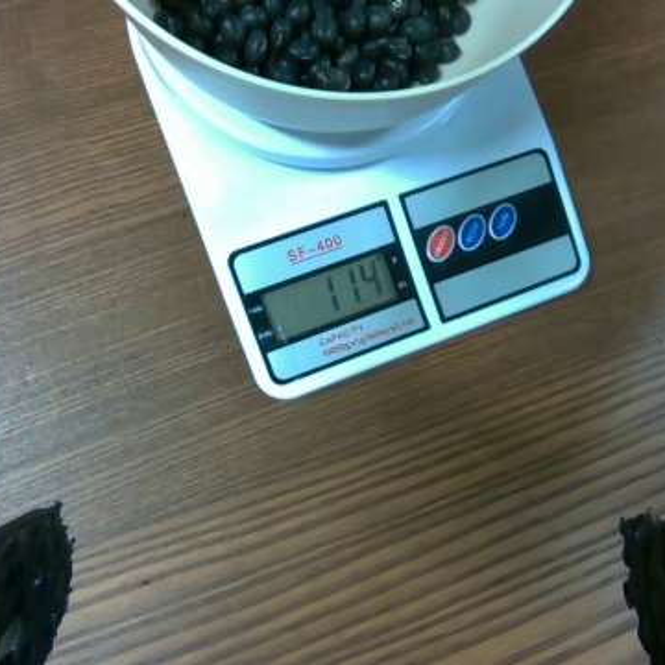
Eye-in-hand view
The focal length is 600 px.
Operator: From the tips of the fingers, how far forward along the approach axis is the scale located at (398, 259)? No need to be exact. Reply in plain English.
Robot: In the gripper's forward direction, the gap from the tips to the scale located at (398, 259) measures 0.16 m.
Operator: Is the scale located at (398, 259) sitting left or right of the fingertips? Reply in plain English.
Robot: Compared with the jaws, the scale located at (398, 259) is off to the right.
